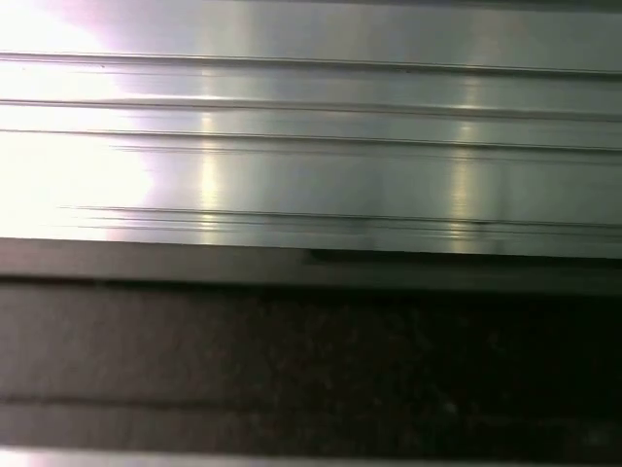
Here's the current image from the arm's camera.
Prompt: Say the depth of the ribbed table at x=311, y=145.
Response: approximately 20.5 centimeters

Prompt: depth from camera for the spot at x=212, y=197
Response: approximately 21.0 centimeters

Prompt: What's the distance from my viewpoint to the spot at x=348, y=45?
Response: approximately 19.7 centimeters

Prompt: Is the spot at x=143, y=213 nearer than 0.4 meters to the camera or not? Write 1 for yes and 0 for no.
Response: 1

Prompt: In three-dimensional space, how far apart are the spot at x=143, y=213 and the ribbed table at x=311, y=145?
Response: approximately 10.0 centimeters

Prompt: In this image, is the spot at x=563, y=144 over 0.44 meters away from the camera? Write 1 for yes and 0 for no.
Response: 0

